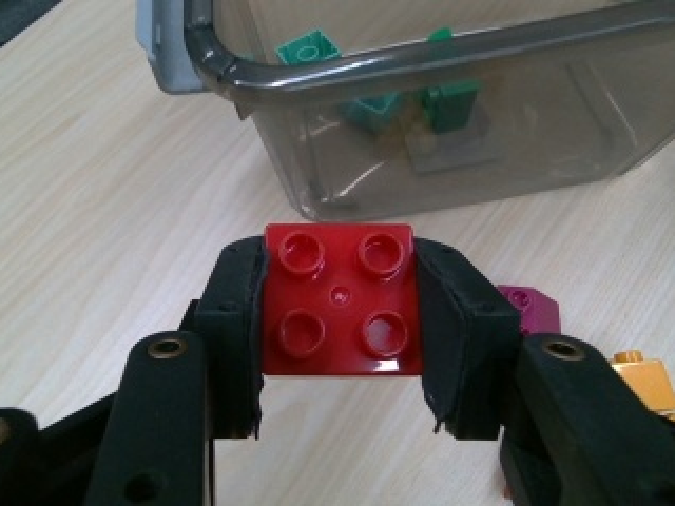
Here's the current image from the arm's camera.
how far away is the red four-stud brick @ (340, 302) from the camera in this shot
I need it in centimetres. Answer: 10.1 cm
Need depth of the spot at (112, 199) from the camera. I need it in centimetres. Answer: 27.4 cm
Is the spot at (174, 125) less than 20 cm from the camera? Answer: No
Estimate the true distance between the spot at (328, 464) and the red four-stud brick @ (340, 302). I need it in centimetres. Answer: 13.8 cm
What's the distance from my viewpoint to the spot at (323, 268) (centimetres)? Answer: 10.5 cm
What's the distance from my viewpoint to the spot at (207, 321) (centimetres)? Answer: 7.4 cm
